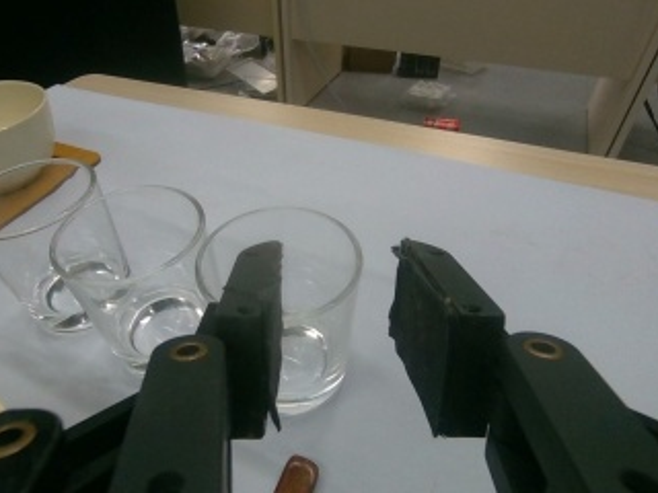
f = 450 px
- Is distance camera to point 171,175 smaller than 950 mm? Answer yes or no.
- Yes.
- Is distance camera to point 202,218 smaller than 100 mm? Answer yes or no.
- No.
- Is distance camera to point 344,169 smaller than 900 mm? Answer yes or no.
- Yes.
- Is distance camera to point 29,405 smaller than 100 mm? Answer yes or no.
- No.
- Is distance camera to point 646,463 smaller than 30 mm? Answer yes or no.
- No.
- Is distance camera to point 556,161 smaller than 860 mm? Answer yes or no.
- Yes.
